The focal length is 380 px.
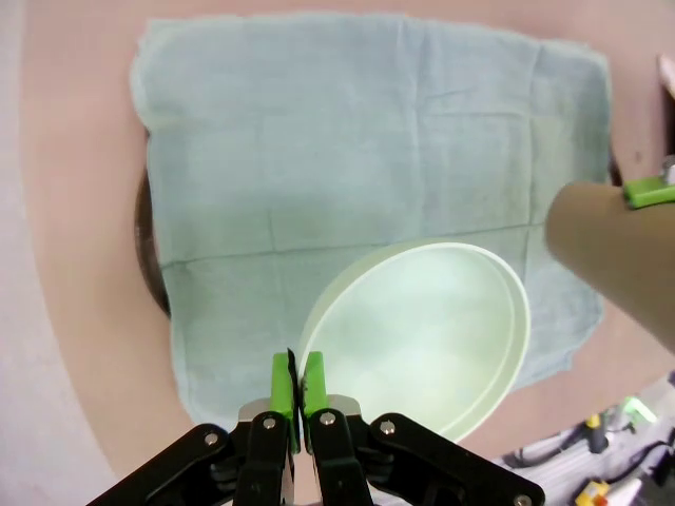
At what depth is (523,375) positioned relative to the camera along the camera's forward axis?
1.192ft

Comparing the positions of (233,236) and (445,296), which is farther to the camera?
(233,236)

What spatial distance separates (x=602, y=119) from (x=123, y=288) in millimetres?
453

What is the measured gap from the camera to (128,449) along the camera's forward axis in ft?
1.00

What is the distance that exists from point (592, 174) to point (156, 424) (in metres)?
0.48

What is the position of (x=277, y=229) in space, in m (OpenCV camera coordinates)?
(-0.037, -0.022, 0.272)

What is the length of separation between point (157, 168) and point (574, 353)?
457mm

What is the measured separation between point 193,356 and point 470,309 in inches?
8.02

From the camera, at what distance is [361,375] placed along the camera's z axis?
177mm

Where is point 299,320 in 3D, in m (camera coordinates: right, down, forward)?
(-0.024, 0.047, 0.295)

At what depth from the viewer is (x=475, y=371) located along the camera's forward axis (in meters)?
0.18

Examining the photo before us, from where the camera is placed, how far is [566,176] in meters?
0.31

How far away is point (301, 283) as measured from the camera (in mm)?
286

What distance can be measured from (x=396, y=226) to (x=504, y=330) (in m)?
0.13

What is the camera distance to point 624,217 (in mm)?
170

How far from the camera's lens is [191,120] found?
0.786 ft

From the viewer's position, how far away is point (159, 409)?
0.30 meters

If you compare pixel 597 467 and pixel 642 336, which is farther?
pixel 597 467

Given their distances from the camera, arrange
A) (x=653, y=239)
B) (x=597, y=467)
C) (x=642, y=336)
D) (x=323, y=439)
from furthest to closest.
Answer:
(x=597, y=467)
(x=642, y=336)
(x=653, y=239)
(x=323, y=439)

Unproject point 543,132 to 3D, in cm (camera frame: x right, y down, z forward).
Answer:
(19.2, -11.5, 29.3)

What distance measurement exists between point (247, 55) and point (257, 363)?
229mm

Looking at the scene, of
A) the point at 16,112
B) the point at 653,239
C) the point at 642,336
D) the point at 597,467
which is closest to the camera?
the point at 653,239

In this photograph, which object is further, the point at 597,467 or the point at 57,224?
the point at 597,467
